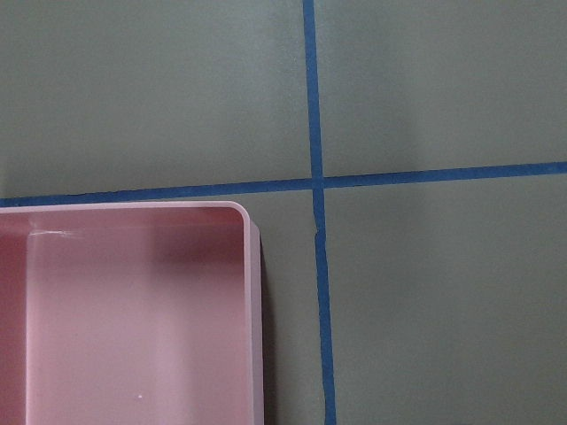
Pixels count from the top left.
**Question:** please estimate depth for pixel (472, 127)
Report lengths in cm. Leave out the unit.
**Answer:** 36.6

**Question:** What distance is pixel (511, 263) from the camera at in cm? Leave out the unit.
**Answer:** 35.6

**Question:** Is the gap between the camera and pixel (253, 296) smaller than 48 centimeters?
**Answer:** Yep

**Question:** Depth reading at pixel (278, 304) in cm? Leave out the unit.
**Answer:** 37.1

